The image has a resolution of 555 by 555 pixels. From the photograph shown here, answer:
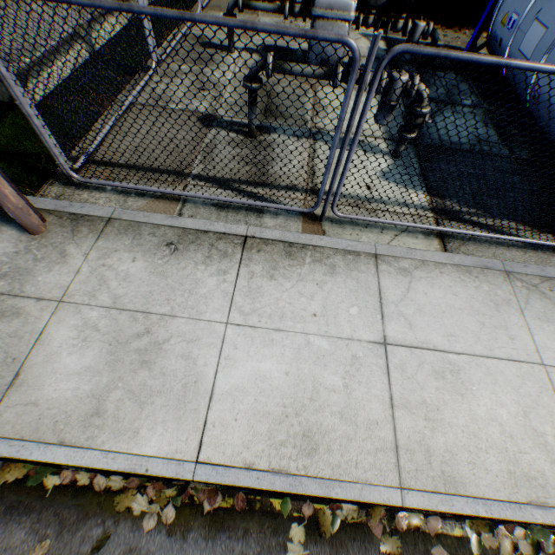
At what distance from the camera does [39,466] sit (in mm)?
2500

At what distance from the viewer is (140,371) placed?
9.37ft

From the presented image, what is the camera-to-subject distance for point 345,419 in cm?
278

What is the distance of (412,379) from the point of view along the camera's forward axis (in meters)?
3.04

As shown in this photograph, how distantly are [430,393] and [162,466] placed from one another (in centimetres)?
274

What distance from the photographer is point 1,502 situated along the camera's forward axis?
7.85ft

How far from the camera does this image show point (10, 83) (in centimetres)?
296

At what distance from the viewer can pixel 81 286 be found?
331 cm

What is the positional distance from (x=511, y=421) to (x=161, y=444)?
3.52 m

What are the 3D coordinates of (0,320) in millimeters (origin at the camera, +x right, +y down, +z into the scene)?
(-3013, 467, 3018)

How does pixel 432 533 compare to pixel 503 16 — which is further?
pixel 503 16

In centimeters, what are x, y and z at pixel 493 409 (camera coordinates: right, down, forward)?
(229, 140, 294)

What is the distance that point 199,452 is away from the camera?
2.53 meters

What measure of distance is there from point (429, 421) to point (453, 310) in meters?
1.46

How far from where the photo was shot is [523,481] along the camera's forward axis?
262cm

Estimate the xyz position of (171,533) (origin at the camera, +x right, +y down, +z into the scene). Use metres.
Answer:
(-0.91, 2.19, 2.38)

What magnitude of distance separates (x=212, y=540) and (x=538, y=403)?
3.56 m

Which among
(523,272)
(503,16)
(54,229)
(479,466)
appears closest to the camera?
(479,466)

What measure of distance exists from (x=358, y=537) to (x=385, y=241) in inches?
133

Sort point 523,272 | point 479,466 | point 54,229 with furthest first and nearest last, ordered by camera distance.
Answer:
point 523,272 > point 54,229 > point 479,466

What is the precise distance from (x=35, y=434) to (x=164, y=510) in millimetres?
1345

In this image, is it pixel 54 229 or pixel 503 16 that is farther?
pixel 503 16
